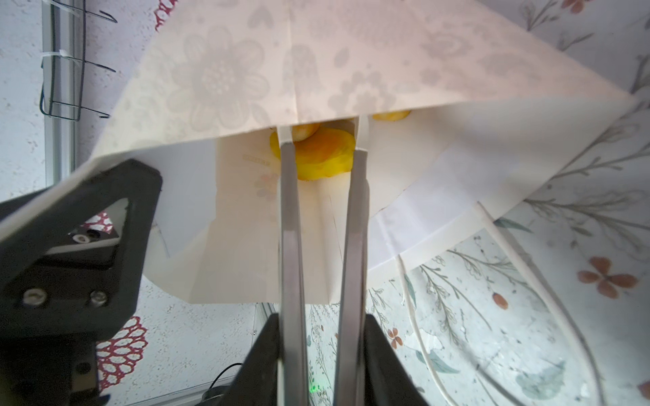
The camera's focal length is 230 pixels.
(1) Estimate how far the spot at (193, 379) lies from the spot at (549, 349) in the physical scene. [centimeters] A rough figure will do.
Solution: The distance is about 74 cm.
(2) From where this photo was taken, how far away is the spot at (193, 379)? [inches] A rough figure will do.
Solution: The spot at (193, 379) sits about 23 in away.
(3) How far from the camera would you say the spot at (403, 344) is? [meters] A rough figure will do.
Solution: The depth is 0.18 m.
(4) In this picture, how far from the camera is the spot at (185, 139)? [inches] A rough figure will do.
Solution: I'd say 3 in.
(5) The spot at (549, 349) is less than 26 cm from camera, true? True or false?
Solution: true
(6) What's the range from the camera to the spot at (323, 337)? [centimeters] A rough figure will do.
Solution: That's 28 cm.
